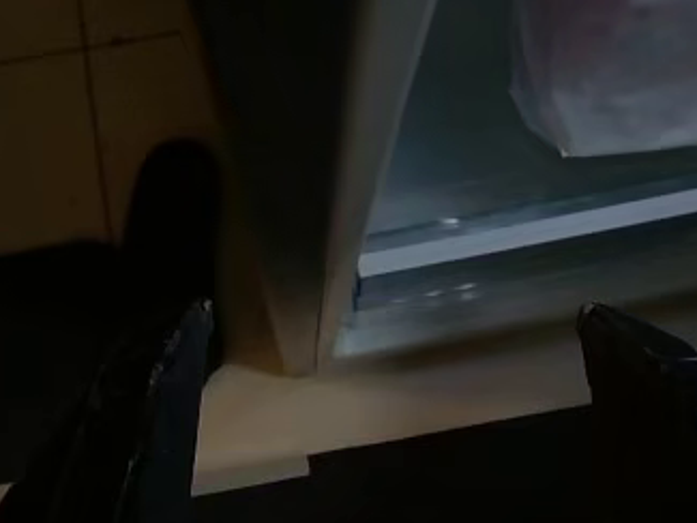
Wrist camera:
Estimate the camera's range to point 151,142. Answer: Point 151,142 sits about 712 millimeters away.
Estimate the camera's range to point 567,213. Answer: Point 567,213 sits about 410 millimeters away.
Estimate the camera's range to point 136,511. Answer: Point 136,511 sits about 76 millimeters away.
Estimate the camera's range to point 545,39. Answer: Point 545,39 sits about 379 millimeters away.
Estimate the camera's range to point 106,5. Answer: Point 106,5 sits about 739 millimeters away.
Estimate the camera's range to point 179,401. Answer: Point 179,401 sits about 96 millimeters away.
